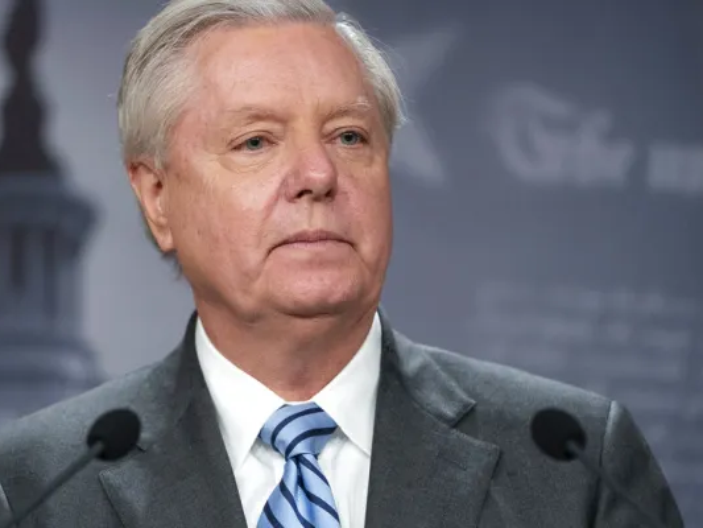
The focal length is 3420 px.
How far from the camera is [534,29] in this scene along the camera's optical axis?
7.85 metres

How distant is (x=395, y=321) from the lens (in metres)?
7.60

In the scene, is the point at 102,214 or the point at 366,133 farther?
the point at 102,214

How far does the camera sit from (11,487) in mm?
5096

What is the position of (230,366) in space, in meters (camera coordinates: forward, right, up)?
(5.28, -0.19, -0.16)

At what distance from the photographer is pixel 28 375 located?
7.32 metres

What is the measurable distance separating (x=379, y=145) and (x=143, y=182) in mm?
452

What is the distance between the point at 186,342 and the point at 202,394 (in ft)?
0.72

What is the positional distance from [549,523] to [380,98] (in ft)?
2.80

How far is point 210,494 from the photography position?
4974mm

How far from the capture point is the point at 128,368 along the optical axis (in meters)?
7.41

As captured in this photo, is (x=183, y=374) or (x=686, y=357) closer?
(x=183, y=374)

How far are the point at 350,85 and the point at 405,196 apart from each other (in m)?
2.43

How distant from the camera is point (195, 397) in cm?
525

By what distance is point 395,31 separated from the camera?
7.69 m

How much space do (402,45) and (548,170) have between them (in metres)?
0.43

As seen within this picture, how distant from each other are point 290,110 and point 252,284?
265 millimetres

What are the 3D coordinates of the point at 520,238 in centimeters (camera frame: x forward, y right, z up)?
(772, 38, 6)

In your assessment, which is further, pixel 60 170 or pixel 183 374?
pixel 60 170

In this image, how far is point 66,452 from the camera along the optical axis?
5.21 m

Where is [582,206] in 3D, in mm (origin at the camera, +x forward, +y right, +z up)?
(7757, 523, 130)
